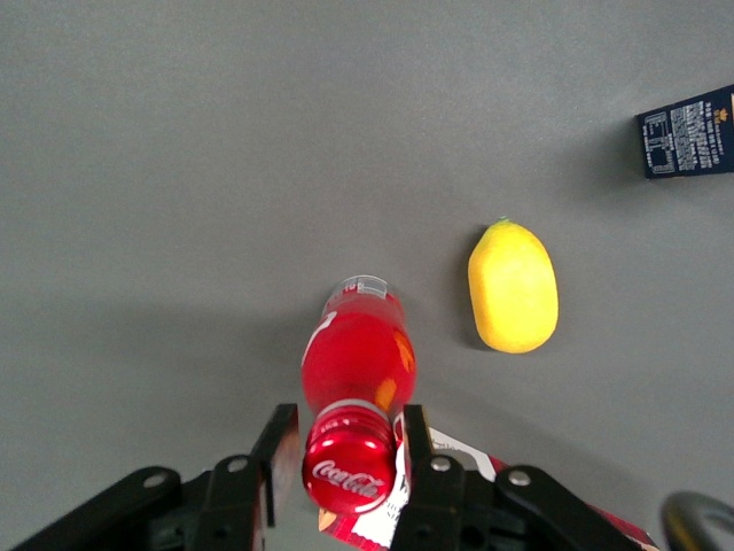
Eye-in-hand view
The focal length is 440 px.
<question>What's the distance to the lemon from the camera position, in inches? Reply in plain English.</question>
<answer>About 10.3 in.</answer>
